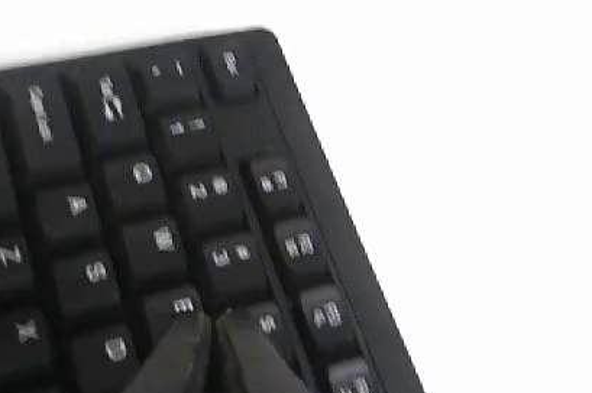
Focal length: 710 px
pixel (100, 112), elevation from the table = 0.7 inches
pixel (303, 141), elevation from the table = 0.7 inches
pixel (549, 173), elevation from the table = 0.0 inches
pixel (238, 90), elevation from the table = 0.8 inches
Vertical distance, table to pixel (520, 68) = 0.0 inches
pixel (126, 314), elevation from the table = 0.7 inches
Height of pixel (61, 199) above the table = 0.7 inches
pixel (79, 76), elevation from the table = 0.7 inches
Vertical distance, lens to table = 7.5 inches
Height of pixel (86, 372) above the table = 0.8 inches
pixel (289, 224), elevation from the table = 0.8 inches
